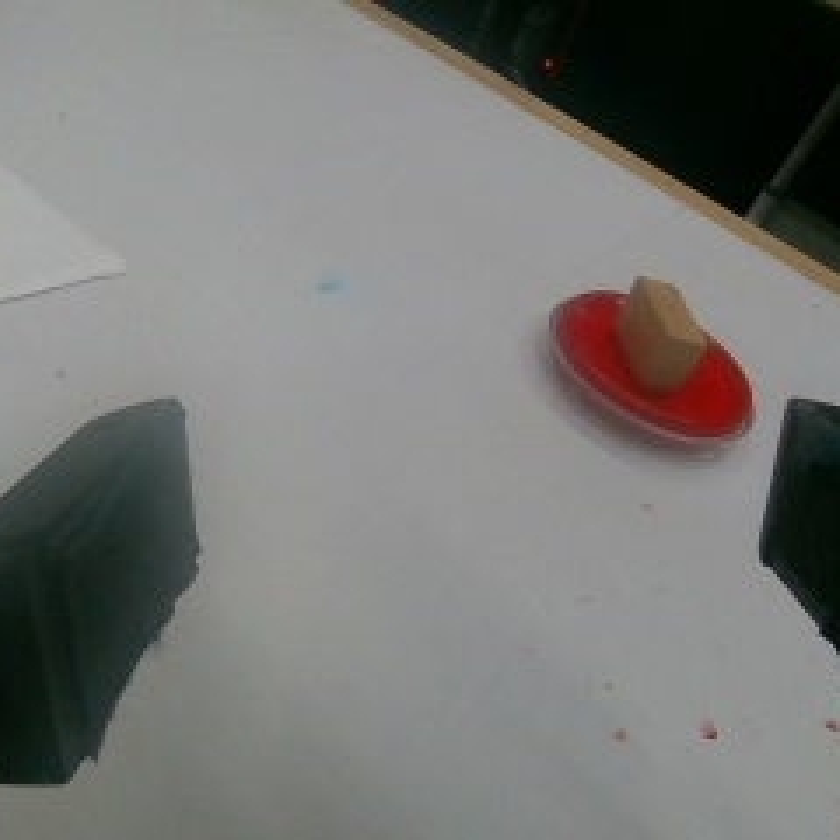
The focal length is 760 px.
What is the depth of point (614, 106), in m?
1.69
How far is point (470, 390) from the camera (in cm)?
25.0
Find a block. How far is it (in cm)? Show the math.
Position in the image: (659, 337)
Endpoints: (625, 352), (691, 313)
Apparent size = sqrt((691 - 625)^2 + (352 - 313)^2) = 77 px
Real size ≈ 2.5 cm
Depth = focal length * real size / apparent size = 760 * 2.5 / 77 = 24.7 cm
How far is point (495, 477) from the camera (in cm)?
22.4
